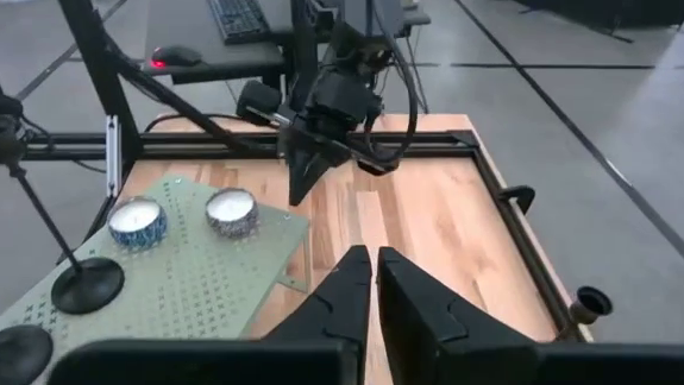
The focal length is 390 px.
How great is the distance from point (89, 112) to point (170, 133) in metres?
1.840

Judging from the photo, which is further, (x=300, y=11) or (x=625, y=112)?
(x=625, y=112)

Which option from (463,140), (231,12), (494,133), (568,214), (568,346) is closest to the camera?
(568,346)

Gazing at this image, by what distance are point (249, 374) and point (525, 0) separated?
4.982 metres

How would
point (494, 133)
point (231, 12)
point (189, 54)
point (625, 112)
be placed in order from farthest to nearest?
point (625, 112) > point (494, 133) > point (231, 12) > point (189, 54)

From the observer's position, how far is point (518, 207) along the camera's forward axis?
72.4 centimetres

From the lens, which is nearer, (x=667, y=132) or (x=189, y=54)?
(x=189, y=54)

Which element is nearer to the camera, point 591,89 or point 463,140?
point 463,140

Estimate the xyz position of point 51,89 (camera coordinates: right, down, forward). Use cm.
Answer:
(-184.7, -65.4, 241.2)

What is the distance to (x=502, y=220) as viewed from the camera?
718 mm

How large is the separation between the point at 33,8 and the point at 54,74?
144.6 cm

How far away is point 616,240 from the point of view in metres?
1.805

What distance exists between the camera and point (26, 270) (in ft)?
4.905

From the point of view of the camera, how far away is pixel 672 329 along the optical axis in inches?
58.39

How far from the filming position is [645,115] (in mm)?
2659

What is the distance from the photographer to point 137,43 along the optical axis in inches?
117.26

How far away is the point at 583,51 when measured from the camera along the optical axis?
3386 mm

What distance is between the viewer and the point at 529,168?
7.096 feet

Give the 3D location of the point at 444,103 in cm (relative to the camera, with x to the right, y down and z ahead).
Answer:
(69.0, -59.8, 261.4)

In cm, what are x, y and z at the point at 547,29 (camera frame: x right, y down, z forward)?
(200.1, -159.1, 375.4)

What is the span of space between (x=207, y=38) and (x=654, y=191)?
2337 mm

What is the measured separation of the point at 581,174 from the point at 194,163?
213.3 centimetres

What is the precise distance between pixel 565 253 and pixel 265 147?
1.527m
